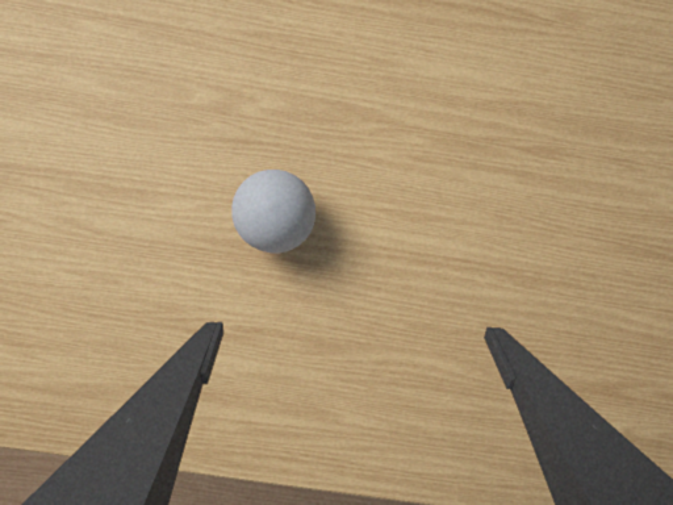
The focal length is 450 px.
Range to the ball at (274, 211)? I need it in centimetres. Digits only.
28.8
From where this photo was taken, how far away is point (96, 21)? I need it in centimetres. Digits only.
34.8
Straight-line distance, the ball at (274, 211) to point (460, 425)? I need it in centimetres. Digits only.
21.8
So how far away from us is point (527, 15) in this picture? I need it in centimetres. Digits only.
36.2
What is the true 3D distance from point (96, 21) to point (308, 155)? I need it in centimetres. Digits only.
19.5
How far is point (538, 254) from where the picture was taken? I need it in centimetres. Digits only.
35.4
